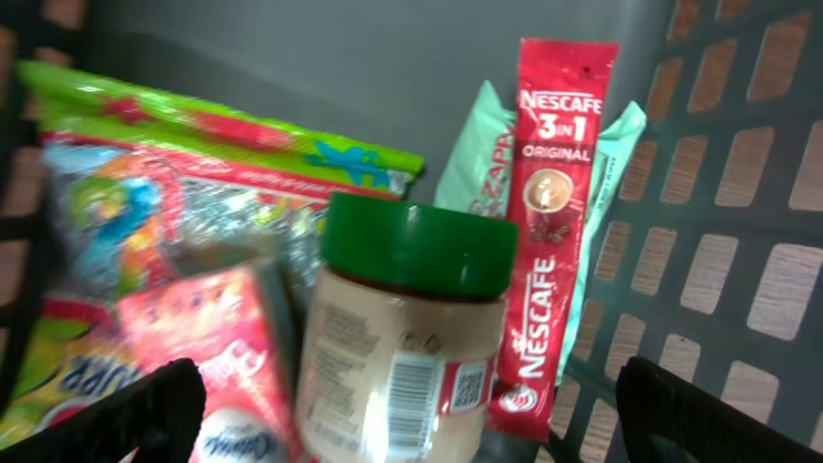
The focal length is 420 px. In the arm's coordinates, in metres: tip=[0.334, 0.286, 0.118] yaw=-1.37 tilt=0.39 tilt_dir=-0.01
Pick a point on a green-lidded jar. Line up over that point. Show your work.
Green-lidded jar: at (406, 310)
Spot straight below the gripper: (402, 345)
Error right in the image ≈ 0.001 m
Error up in the image ≈ 0.010 m
Image right, in the arm's axes = (cos(yaw), sin(yaw)) = (cos(-1.37), sin(-1.37)) = (0.199, -0.980)
Image up, in the arm's axes = (-sin(yaw), cos(yaw)) = (0.980, 0.199)
Move = error right * image right + error up * image up = 0.001 * (0.199, -0.980) + 0.010 * (0.980, 0.199) = (0.010, 0.001) m
Goal = tip + move = (0.334, 0.286) + (0.010, 0.001) = (0.344, 0.287) m
Length of the move = sqrt(0.010^2 + 0.001^2) = 0.010 m
Lined up before the move (within 0.02 m)? 0.010 < 0.02, so yes
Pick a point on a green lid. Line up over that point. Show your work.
Green lid: at (418, 248)
Spot straight below the gripper: (402, 345)
Error right in the image ≈ 0.004 m
Error up in the image ≈ 0.027 m
Image right, in the arm's axes = (cos(yaw), sin(yaw)) = (cos(-1.37), sin(-1.37)) = (0.199, -0.980)
Image up, in the arm's axes = (-sin(yaw), cos(yaw)) = (0.980, 0.199)
Move = error right * image right + error up * image up = 0.004 * (0.199, -0.980) + 0.027 * (0.980, 0.199) = (0.027, 0.001) m
Goal = tip + move = (0.334, 0.286) + (0.027, 0.001) = (0.361, 0.287) m
Length of the move = sqrt(0.027^2 + 0.001^2) = 0.027 m
Lined up before the move (within 0.02 m)? 0.027 >= 0.02, so no
